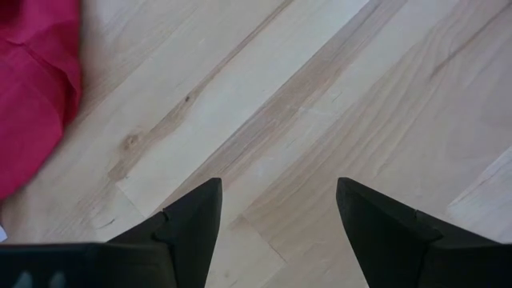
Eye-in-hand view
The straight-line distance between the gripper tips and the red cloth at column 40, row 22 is eight inches.
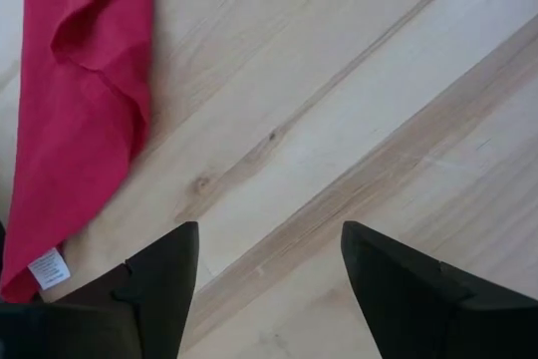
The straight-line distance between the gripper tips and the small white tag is eight inches.
